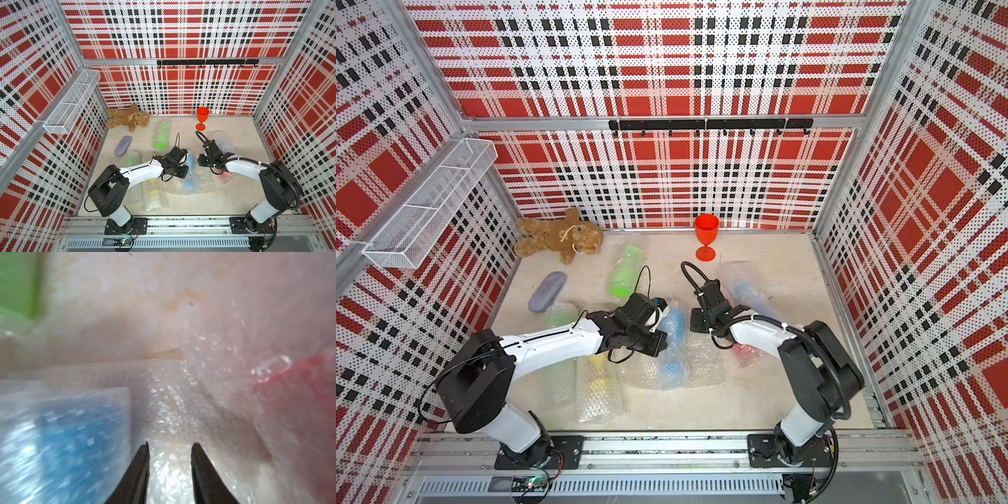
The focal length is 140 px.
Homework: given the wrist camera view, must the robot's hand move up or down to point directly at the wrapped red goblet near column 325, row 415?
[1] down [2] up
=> [2] up
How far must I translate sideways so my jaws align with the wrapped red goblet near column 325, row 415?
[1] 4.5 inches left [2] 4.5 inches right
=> [2] 4.5 inches right
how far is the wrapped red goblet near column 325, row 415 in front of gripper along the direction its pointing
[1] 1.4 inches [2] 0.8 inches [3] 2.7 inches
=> [2] 0.8 inches
